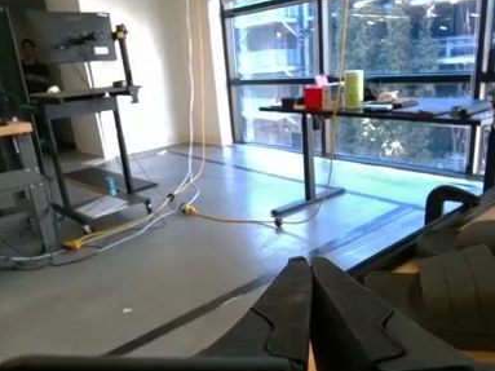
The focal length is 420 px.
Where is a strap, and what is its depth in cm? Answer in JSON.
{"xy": [467, 301], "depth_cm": 35.4}
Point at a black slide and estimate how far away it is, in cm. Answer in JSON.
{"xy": [490, 313], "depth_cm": 34.6}
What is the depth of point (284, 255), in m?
2.572
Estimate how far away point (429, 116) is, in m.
2.117
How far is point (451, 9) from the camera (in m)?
3.555
